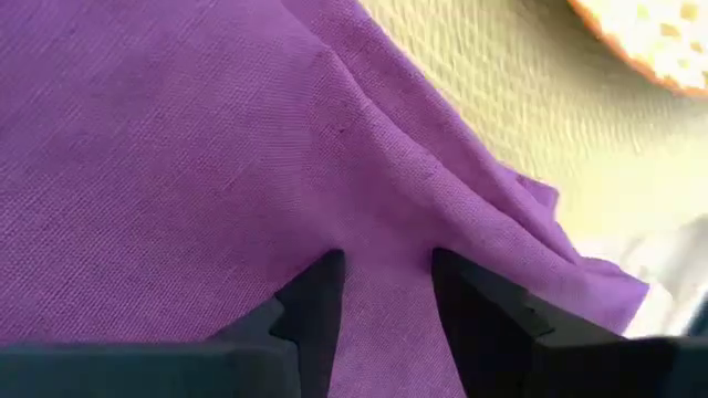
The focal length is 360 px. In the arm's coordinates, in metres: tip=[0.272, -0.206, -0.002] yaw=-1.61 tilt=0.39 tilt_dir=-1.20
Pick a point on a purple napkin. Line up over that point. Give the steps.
Purple napkin: at (382, 238)
Going straight down, the gripper lands at: (382, 259)
Gap right in the picture ≈ 0.000 m
Gap up in the picture ≈ 0.007 m
Picture right, in the arm's axes = (cos(yaw), sin(yaw)) = (cos(-1.61), sin(-1.61)) = (-0.039, -0.999)
Picture up, in the arm's axes = (-sin(yaw), cos(yaw)) = (0.999, -0.039)
Move = gap right * picture right + gap up * picture up = 0.000 * (-0.039, -0.999) + 0.007 * (0.999, -0.039) = (0.007, 0.000) m
Target = tip + move = (0.272, -0.206) + (0.007, 0.000) = (0.279, -0.206) m
Length of the move = sqrt(0.007^2 + 0.000^2) = 0.007 m
Already lined up (within 0.02 m)? 0.007 < 0.02, so yes
